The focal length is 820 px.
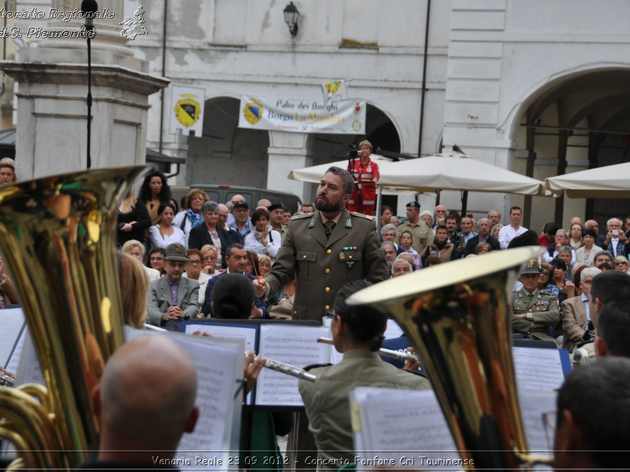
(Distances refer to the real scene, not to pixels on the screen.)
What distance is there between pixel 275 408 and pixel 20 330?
1269 mm

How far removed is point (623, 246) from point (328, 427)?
32.7ft

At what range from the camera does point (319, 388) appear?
314 centimetres

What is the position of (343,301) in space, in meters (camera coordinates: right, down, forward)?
(0.11, 0.26, 3.29)

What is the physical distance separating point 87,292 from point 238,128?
2446 cm

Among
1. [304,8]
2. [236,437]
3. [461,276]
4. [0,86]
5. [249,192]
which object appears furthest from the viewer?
[0,86]

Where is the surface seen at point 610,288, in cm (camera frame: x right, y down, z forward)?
(145, 26, 404)

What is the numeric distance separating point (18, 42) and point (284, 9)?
35.4ft

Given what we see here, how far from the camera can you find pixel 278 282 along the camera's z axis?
554 cm

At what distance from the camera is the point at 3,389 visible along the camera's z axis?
2.21 metres

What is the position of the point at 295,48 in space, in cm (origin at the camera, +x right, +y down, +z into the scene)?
(-52, -511, 2242)

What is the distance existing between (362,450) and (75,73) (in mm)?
7018

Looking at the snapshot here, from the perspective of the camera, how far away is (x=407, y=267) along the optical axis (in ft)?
25.1

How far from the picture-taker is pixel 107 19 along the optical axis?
8638 millimetres

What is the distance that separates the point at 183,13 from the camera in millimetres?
23261

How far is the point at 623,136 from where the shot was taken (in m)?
23.5

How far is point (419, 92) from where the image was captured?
2177 cm

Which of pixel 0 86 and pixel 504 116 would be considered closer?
pixel 504 116

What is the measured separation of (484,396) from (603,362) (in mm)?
292

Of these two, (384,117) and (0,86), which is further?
(0,86)

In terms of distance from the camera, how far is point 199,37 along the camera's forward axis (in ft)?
76.1

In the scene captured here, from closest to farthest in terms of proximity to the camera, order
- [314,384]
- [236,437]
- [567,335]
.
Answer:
[236,437], [314,384], [567,335]

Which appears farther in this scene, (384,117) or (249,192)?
(384,117)
